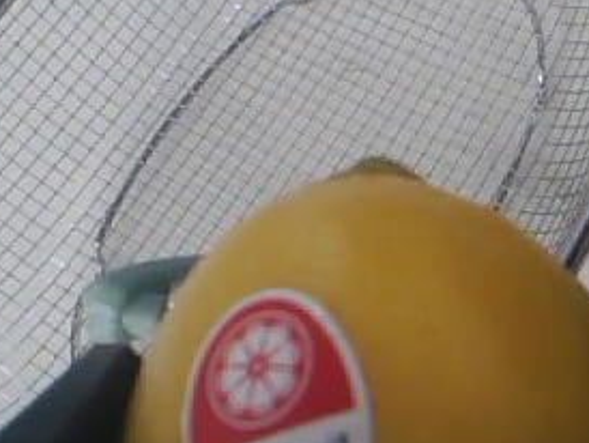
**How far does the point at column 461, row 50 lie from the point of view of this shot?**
Close to 37.4 cm.

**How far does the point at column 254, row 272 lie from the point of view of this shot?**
Close to 10.2 cm.

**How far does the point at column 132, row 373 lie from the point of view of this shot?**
Close to 11.1 cm.

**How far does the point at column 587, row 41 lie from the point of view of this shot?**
Close to 35.3 cm.

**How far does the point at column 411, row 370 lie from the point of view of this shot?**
Close to 9.0 cm.

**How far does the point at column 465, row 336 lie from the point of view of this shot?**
Close to 9.2 cm.

